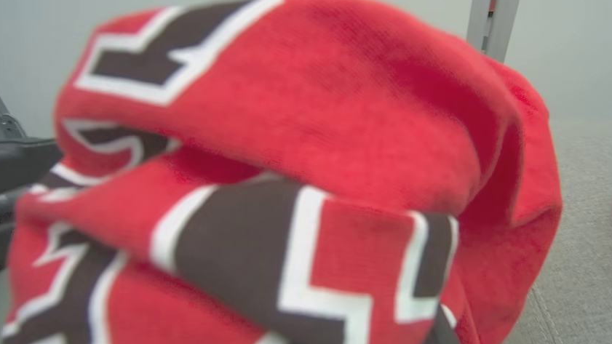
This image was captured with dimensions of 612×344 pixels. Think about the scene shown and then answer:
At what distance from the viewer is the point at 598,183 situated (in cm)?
29.7

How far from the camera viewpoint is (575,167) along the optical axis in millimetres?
323

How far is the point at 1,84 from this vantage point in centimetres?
79.6

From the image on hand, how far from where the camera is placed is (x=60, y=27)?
70.9 centimetres

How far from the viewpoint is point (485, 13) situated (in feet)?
1.960

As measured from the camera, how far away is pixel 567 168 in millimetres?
324

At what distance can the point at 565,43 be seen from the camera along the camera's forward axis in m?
0.596

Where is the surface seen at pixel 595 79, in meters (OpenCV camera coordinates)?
(0.555, -0.180, 0.620)

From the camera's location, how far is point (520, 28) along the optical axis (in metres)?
0.597

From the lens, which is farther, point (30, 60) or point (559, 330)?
point (30, 60)

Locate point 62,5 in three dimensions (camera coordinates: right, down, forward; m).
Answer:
(-0.429, -0.296, 0.685)

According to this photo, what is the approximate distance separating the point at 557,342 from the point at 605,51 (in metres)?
0.632

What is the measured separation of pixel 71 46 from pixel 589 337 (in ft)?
2.908

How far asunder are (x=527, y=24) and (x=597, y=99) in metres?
0.225

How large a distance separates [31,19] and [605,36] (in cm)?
104.4

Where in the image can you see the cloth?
[295,217]
